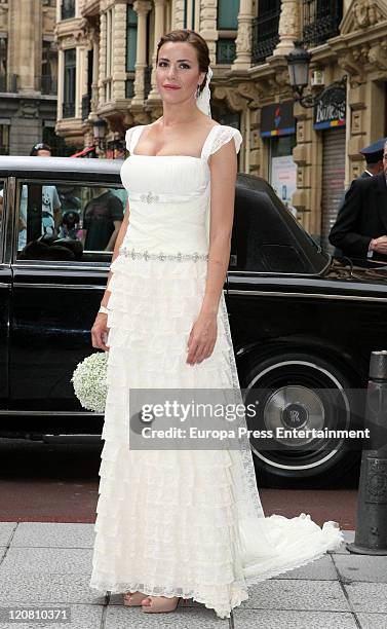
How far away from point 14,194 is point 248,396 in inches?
69.3

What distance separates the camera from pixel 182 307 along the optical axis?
4805mm

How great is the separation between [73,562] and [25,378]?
6.97ft

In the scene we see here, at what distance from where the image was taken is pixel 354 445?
25.1ft

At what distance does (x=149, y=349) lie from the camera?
4844 mm

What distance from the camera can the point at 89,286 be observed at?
745 cm

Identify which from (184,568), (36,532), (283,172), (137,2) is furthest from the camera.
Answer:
(137,2)

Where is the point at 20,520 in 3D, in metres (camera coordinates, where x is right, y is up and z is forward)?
(-0.85, -1.00, 6.50)

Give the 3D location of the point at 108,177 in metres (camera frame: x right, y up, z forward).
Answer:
(-0.49, 0.79, 7.68)

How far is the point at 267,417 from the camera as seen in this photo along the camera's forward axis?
7.57 m

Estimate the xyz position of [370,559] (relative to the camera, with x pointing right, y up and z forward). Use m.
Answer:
(0.76, -1.05, 5.71)

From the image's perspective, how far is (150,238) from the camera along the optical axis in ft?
15.8

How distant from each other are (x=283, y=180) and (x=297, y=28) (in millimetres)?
3582

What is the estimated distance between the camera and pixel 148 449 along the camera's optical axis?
485 cm

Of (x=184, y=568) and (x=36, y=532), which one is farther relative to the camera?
(x=36, y=532)

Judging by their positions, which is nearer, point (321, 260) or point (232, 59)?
point (321, 260)

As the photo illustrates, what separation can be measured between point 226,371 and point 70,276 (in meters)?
2.71

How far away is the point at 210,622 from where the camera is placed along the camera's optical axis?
4734 millimetres

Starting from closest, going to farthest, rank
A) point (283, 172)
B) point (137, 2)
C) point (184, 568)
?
point (184, 568)
point (283, 172)
point (137, 2)

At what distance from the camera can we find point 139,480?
481 cm

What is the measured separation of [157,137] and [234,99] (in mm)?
29618

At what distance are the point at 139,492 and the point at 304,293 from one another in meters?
2.86

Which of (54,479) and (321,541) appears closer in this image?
(321,541)
